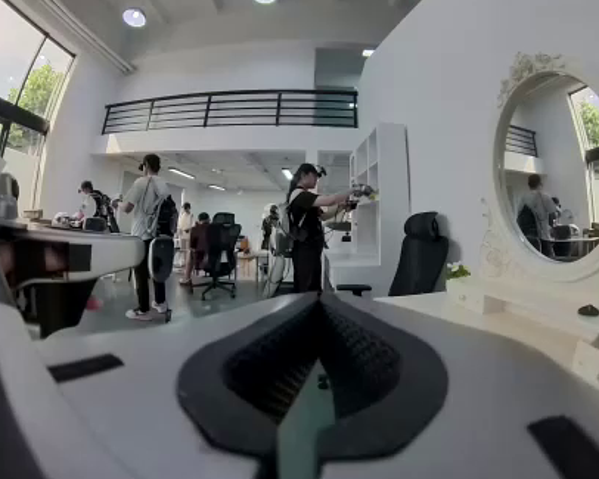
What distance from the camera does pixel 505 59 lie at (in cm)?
43.1

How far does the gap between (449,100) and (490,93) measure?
0.34 meters

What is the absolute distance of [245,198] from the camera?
5806 mm

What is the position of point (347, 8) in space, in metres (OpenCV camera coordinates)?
(0.923, -4.816, 3.036)

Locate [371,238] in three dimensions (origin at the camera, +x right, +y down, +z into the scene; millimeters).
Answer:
(700, 0, 2143)

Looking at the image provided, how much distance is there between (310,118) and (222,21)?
3239 mm

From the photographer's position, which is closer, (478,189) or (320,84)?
(478,189)

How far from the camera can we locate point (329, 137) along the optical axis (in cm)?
357.5

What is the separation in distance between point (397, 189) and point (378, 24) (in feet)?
14.50

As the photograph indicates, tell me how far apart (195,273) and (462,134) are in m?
3.86

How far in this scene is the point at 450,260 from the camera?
1066 mm

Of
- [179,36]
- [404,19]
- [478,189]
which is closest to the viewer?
[478,189]

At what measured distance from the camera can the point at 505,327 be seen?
50.5cm

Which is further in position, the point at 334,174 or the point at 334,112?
the point at 334,174

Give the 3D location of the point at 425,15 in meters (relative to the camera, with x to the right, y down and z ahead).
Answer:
(0.825, -1.442, 0.853)

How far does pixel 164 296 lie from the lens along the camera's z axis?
2451 millimetres

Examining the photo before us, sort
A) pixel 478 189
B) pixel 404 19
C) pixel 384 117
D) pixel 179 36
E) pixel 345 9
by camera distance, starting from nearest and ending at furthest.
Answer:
pixel 478 189 < pixel 404 19 < pixel 384 117 < pixel 345 9 < pixel 179 36

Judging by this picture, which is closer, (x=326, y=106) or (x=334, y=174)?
(x=326, y=106)

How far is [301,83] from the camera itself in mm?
3672

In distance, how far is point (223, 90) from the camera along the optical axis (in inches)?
147.54

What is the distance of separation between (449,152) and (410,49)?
1.01 meters

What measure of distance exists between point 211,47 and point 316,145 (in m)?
3.38

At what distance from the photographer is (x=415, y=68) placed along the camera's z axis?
1164mm
